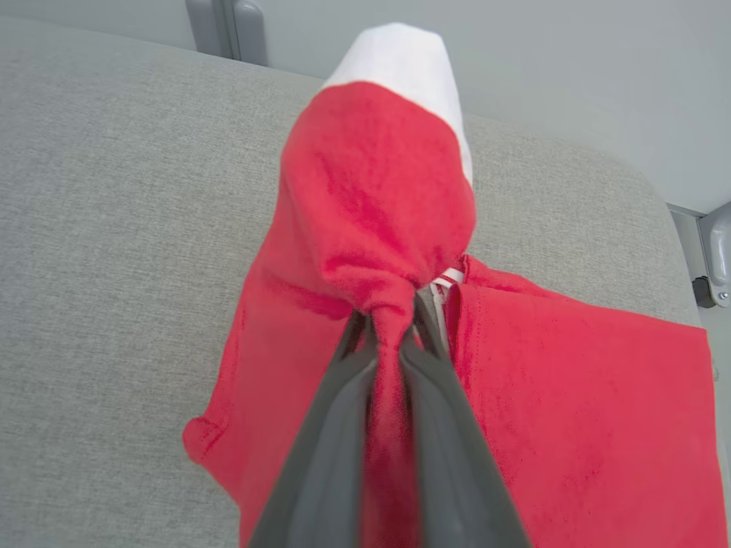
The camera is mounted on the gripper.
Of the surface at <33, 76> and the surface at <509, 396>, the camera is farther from the surface at <33, 76>.
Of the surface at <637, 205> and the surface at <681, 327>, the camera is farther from the surface at <637, 205>.
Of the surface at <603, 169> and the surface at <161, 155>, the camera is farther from the surface at <603, 169>.
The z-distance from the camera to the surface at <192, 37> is 58 centimetres.
